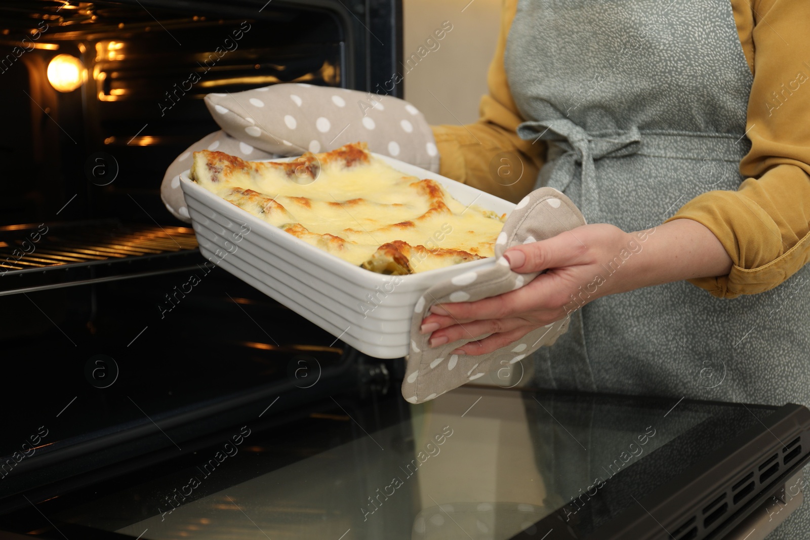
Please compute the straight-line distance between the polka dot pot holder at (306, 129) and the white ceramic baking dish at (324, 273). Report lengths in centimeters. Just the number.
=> 26.1
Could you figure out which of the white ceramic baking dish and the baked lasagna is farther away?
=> baked lasagna
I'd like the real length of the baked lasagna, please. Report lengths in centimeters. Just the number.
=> 28.4
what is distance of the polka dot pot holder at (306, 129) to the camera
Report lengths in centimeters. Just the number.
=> 94.6
